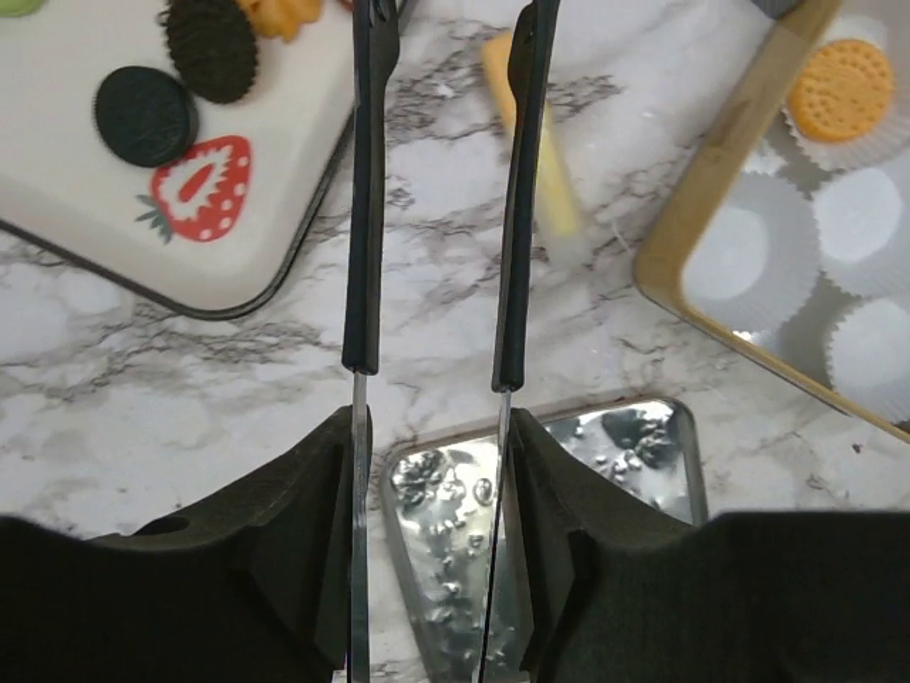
1. Moving 40 centimetres along the pointing direction, do the gripper's fingertips undershoot the orange cookie at pixel (842, 96)? (yes/no)
no
2. I'm trying to figure out the layout here. Is the tray at pixel (640, 444) on the left or the right of the orange cookie at pixel (842, 96) in the photo?
left
3. Where is the orange cookie at pixel (842, 96) vertically in the frame compared to the tray at pixel (640, 444), up or down?
up
